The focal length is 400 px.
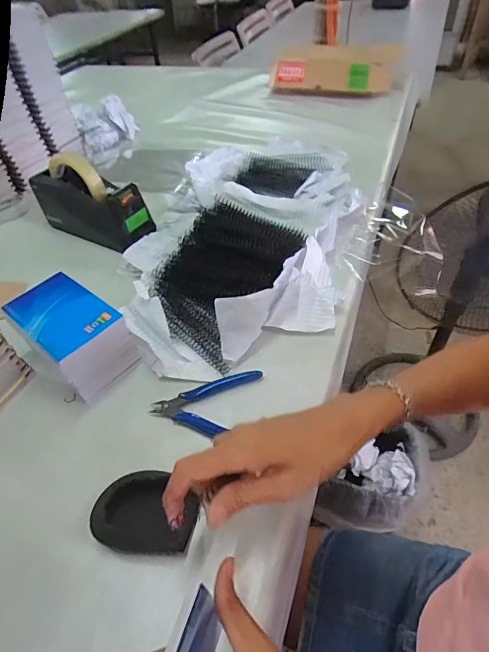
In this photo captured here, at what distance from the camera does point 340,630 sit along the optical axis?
428 millimetres

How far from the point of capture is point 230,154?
2.512ft

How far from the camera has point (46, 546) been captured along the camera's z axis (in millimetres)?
346

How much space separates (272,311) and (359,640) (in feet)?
1.194

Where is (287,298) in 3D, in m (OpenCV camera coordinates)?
(0.054, -0.035, 0.502)

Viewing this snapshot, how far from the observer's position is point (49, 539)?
1.145ft

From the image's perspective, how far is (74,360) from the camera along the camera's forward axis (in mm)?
399

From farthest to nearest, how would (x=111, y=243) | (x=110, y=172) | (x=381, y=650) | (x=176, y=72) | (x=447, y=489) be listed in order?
1. (x=176, y=72)
2. (x=447, y=489)
3. (x=110, y=172)
4. (x=111, y=243)
5. (x=381, y=650)

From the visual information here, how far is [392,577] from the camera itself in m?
0.448

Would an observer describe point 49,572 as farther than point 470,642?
Yes

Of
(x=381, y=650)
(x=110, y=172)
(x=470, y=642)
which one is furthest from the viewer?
(x=110, y=172)

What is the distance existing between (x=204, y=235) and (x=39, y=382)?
28.3cm

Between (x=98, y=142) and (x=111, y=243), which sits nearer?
(x=111, y=243)

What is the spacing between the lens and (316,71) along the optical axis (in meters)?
1.110

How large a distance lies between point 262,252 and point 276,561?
34.8 centimetres

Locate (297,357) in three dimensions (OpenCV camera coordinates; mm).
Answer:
(62, 38, 470)

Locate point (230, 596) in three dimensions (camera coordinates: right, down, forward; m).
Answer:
(-0.009, 0.177, 0.261)

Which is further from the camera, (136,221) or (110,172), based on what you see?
(110,172)

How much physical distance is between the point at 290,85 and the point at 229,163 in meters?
0.422

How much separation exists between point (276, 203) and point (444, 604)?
1.738 feet

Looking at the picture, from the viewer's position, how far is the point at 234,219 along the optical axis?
1.868 ft

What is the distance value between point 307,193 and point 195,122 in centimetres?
48.3

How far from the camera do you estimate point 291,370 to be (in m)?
0.460
